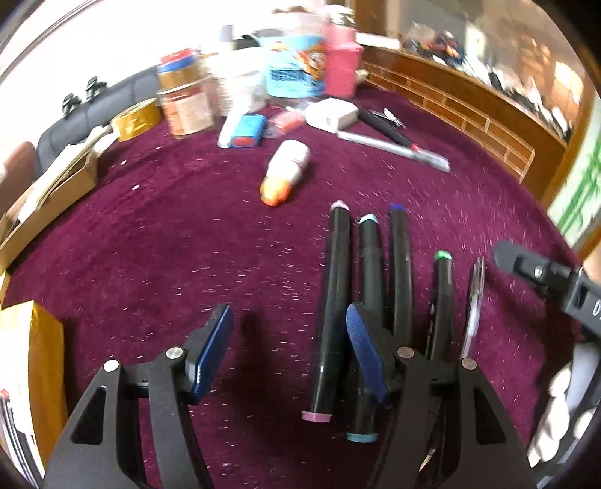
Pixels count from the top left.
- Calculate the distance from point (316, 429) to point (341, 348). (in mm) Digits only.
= 48
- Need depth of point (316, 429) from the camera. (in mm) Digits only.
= 94
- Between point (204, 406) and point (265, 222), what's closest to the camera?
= point (204, 406)
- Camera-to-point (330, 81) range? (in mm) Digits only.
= 317
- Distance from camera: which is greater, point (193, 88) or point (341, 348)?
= point (193, 88)
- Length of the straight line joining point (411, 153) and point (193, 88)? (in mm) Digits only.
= 296
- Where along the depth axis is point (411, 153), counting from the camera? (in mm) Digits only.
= 231
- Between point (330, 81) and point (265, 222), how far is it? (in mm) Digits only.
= 309
